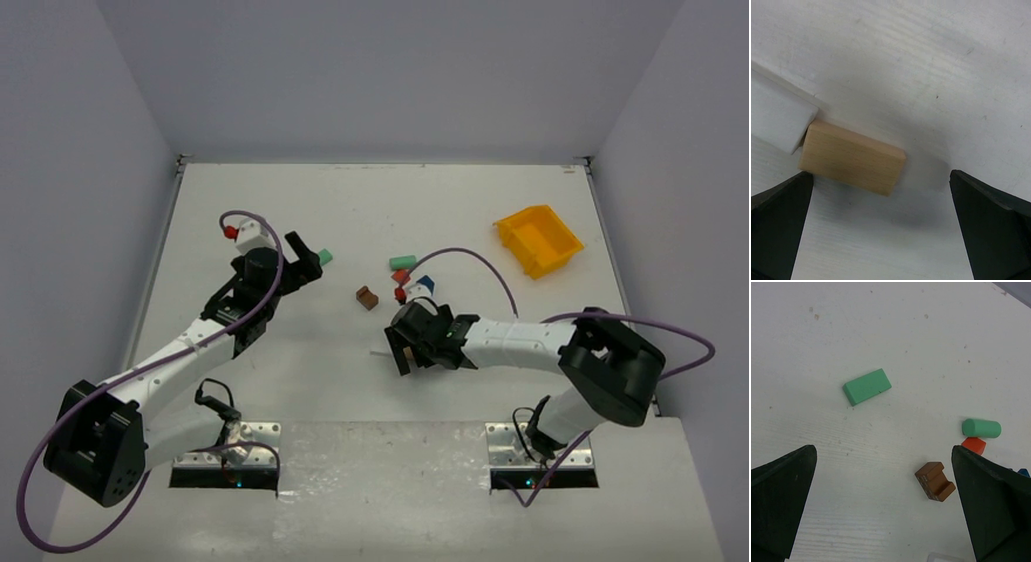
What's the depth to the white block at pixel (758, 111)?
approx. 121 mm
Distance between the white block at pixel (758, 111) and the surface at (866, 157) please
approx. 63 mm
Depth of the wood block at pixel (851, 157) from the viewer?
approx. 130 mm
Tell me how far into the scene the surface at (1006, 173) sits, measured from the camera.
approx. 158 mm
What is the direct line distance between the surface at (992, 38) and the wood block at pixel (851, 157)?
approx. 104 mm
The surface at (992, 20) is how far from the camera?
approx. 127 mm
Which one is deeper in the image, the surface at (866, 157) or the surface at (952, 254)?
the surface at (952, 254)
